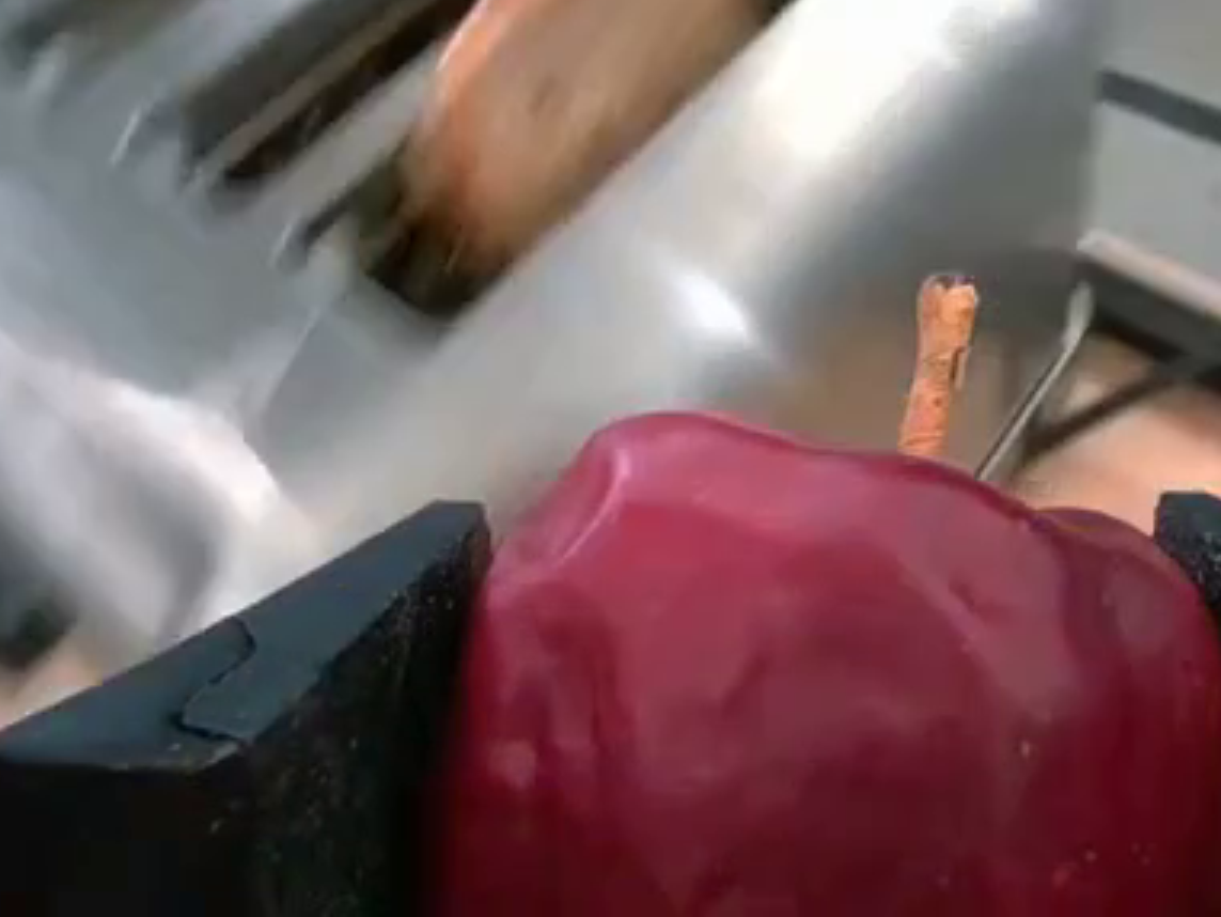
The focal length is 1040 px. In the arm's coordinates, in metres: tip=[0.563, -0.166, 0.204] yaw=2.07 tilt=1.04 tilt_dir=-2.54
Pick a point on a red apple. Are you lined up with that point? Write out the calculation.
Red apple: pixel (841, 662)
Spot straight below the gripper: (837, 524)
Offset right in the picture ≈ 0.001 m
Offset up in the picture ≈ -0.025 m
Picture right, in the arm's axes = (cos(yaw), sin(yaw)) = (cos(2.07), sin(2.07)) = (-0.479, 0.878)
Picture up, in the arm's axes = (-sin(yaw), cos(yaw)) = (-0.878, -0.479)
Move = offset right · picture right + offset up · picture up = 0.001 · (-0.479, 0.878) + (-0.025) · (-0.878, -0.479) = (0.021, 0.013) m
Target = tip + move = (0.563, -0.166) + (0.021, 0.013) = (0.584, -0.153) m
Length of the move = √(0.021² + 0.013²) = 0.025 m
Lined up (within 0.02 m)? 0.025 ≥ 0.02, so no
